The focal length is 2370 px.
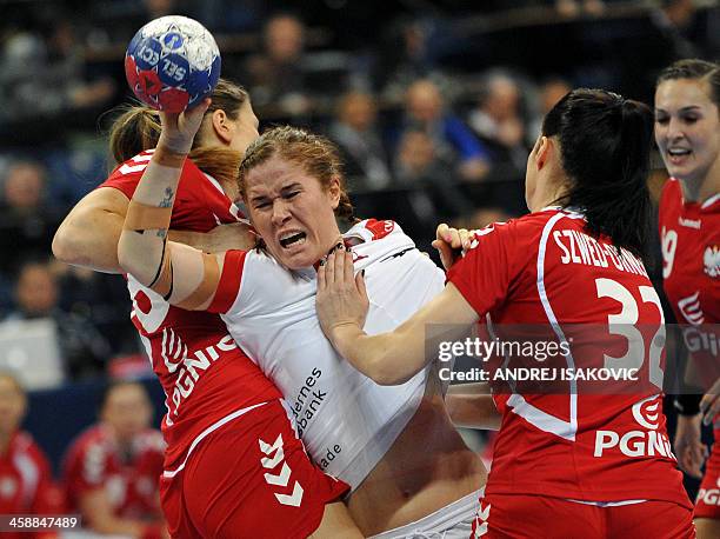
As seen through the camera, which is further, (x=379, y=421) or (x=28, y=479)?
(x=28, y=479)

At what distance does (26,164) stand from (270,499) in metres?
13.0

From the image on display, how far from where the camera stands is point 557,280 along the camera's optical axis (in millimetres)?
6129

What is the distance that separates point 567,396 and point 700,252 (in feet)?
10.0

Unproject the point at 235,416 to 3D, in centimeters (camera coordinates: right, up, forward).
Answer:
(-36, -42, 679)

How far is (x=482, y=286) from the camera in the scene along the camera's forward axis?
6.08 meters

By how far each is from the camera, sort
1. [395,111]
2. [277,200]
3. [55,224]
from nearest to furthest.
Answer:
[277,200]
[55,224]
[395,111]

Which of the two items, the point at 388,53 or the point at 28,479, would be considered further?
the point at 388,53

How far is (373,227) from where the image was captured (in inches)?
285

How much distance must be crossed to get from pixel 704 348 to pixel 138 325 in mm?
2824

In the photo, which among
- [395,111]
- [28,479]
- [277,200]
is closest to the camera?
[277,200]

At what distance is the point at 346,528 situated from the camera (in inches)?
264

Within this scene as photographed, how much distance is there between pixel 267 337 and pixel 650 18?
49.6 ft

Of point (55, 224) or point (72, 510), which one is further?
point (55, 224)

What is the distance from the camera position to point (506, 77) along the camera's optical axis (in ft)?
71.0

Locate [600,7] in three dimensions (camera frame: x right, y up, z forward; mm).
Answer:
(2267, 2467, 22328)

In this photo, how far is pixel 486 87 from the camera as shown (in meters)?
22.0

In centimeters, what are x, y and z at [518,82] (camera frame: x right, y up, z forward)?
(146, 172, 2186)

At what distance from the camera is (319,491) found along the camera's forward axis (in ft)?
22.2

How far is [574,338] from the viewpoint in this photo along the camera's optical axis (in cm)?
619

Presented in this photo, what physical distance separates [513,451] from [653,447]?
0.37 m

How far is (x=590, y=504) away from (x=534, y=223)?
76 centimetres

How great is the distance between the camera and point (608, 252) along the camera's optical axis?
20.9ft
